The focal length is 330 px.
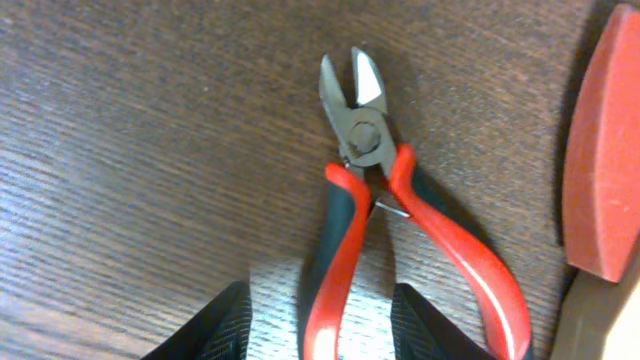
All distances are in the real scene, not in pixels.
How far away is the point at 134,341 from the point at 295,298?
2.02 inches

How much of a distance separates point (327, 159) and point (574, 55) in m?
0.083

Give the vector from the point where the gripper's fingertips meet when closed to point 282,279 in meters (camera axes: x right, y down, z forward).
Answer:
(-0.011, -0.004, 0.006)

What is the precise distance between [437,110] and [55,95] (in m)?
0.109

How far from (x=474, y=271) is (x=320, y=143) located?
58 millimetres

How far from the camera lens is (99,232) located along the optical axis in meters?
0.094

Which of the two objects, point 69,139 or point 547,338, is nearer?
point 69,139

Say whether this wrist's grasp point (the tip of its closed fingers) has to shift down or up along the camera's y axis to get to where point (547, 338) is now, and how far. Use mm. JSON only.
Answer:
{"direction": "down", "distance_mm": 21}

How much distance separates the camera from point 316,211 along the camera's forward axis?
0.098 meters

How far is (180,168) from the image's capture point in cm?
9.3

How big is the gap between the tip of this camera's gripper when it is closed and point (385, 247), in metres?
0.026

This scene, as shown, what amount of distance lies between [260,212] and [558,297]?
4.14 inches

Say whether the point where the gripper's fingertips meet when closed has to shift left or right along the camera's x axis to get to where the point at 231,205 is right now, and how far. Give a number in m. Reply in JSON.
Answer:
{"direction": "left", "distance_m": 0.025}

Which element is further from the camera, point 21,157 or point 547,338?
point 547,338

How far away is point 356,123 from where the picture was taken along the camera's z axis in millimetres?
88

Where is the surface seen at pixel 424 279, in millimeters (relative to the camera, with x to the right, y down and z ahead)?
(35, 33, 104)

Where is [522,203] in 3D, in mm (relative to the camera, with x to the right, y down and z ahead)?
(67, 8, 105)

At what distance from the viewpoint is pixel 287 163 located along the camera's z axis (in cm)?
9.6

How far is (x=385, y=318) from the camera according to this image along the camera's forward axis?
105 millimetres

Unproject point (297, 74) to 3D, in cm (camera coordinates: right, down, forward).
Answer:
(-0.6, -3.0, 9.3)

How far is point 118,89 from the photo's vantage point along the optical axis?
8.9 cm

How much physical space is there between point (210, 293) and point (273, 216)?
31 mm

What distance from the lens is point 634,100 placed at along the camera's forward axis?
87 millimetres

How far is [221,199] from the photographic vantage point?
0.314 feet
